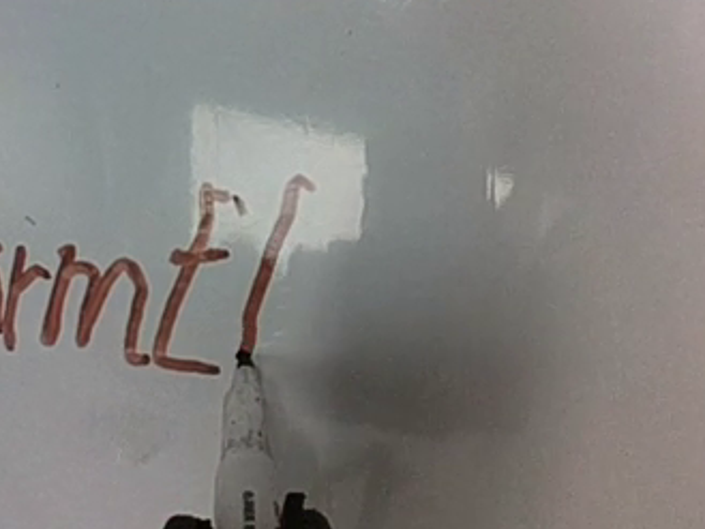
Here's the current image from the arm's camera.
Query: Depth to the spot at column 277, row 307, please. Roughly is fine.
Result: 6 in
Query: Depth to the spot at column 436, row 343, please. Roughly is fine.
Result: 6 in
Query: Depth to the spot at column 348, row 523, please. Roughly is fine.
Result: 6 in
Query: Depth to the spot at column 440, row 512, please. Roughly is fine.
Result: 6 in
